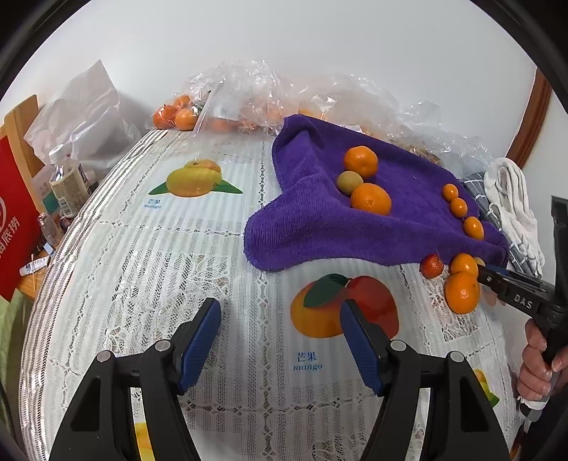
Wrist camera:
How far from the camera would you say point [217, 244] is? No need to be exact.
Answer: 6 inches
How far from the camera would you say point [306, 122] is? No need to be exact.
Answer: 9 inches
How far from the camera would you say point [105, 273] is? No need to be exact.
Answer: 5 inches
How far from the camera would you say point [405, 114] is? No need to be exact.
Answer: 12 inches
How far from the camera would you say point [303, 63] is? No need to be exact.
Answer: 12 inches
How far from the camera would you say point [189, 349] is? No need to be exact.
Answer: 3 inches
